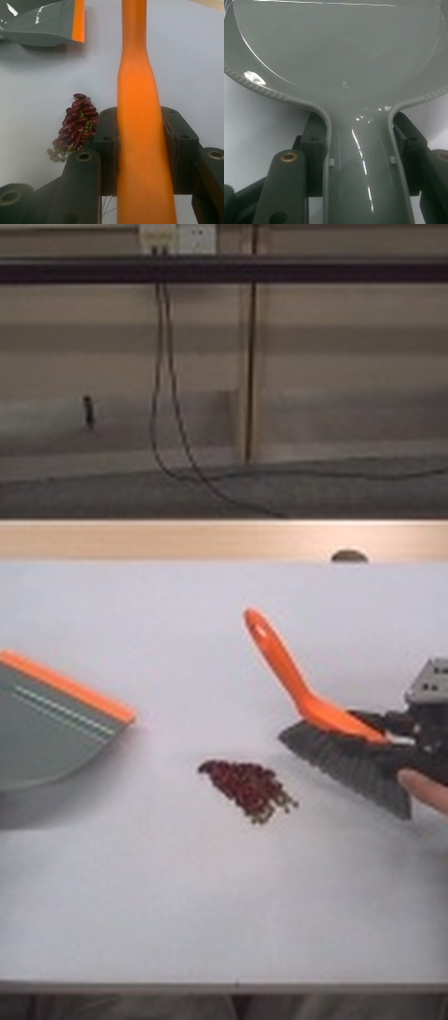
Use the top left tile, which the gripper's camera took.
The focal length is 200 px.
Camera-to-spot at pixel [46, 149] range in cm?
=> 20.0 cm
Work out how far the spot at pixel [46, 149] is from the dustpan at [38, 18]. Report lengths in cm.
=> 30.3 cm
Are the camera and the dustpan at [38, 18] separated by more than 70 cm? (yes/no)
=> no
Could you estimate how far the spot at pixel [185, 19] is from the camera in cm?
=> 34.1 cm
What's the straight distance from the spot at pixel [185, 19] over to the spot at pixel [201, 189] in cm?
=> 34.3 cm
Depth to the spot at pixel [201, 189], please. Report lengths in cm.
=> 6.8 cm
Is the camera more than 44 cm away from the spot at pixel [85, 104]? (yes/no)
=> no
